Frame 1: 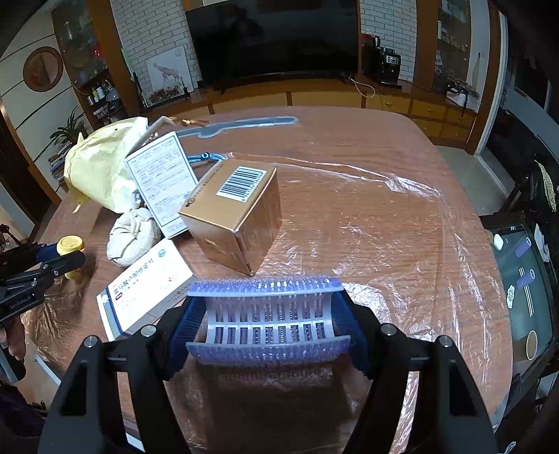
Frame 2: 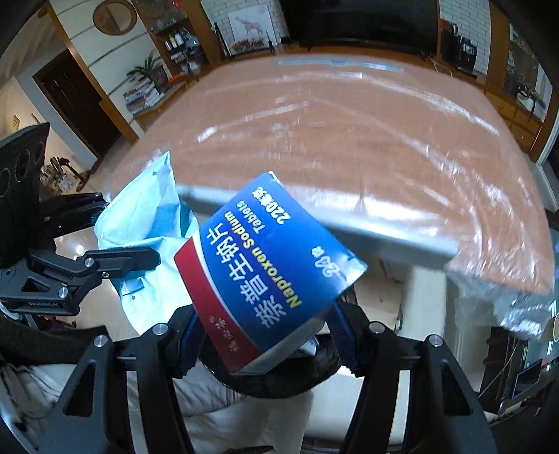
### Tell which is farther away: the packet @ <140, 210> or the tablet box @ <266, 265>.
The packet.

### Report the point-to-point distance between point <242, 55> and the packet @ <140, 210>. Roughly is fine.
212 cm.

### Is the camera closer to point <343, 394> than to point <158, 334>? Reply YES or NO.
NO.

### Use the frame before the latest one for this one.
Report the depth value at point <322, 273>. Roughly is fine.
15 cm.

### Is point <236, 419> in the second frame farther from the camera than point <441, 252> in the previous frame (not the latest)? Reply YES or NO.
YES.

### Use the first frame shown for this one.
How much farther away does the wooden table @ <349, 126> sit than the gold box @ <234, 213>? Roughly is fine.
15 cm.

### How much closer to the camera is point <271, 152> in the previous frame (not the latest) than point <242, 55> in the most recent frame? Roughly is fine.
121 cm.

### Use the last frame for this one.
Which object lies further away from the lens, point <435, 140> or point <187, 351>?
Point <435, 140>.

